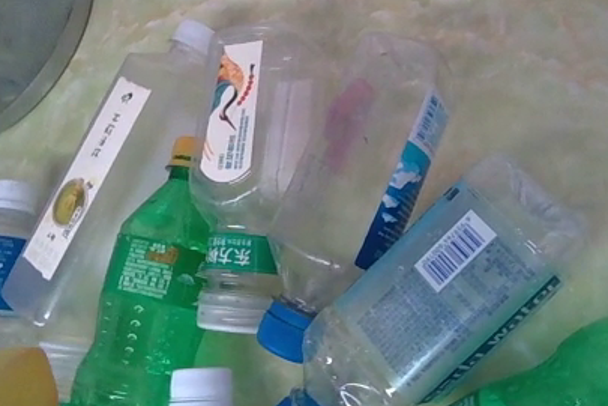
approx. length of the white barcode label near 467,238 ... 3.3 centimetres.
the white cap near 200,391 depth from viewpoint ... 27.8 centimetres.
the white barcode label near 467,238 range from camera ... 23.2 centimetres.
